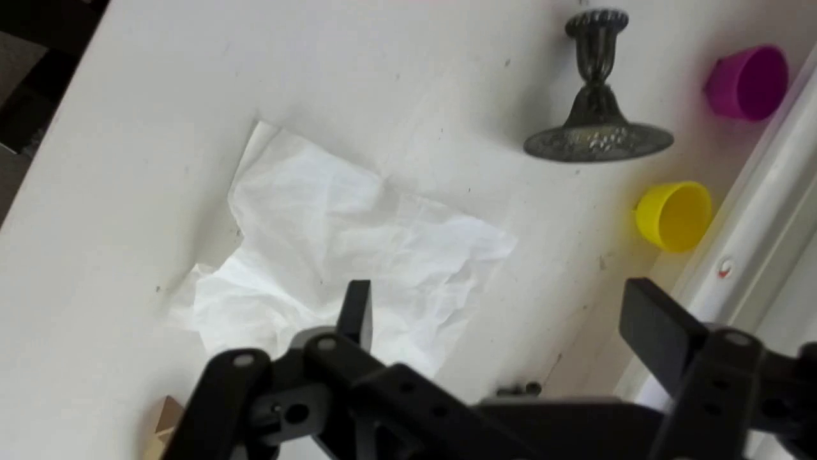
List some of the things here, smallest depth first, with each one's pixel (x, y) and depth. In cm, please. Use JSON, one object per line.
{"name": "brown wooden block", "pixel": [163, 418], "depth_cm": 29.8}
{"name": "dark metal candlestick", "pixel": [595, 130], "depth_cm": 32.5}
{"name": "purple plastic cup", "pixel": [750, 84], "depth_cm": 39.3}
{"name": "yellow plastic cup", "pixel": [674, 217], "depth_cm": 40.2}

